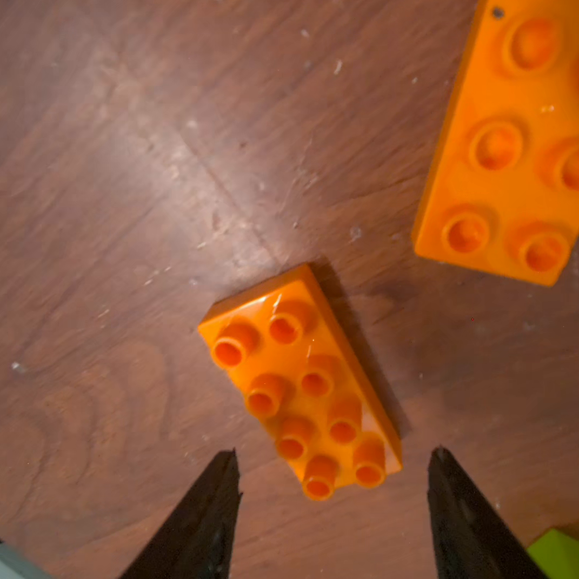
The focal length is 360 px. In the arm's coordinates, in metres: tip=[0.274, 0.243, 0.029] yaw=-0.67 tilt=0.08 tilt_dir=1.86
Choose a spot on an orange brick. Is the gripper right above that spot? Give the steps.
Orange brick: pixel (299, 380)
Going straight down, the gripper lands at: (340, 448)
Offset right in the picture ~ -0.011 m
Offset up in the picture ~ 0.023 m
Picture right, in the arm's axes = (cos(yaw), sin(yaw)) = (cos(-0.67), sin(-0.67)) = (0.784, -0.621)
Picture up, in the arm's axes = (-sin(yaw), cos(yaw)) = (0.621, 0.784)
Move = offset right * picture right + offset up * picture up = -0.011 * (0.784, -0.621) + 0.023 * (0.621, 0.784) = (0.006, 0.025) m
New position = tip + move = (0.274, 0.243) + (0.006, 0.025) = (0.280, 0.268) m
Distance to move = sqrt(0.006**2 + 0.025**2) = 0.026 m
Lined up (within 0.02 m)? 0.026 >= 0.02, so no
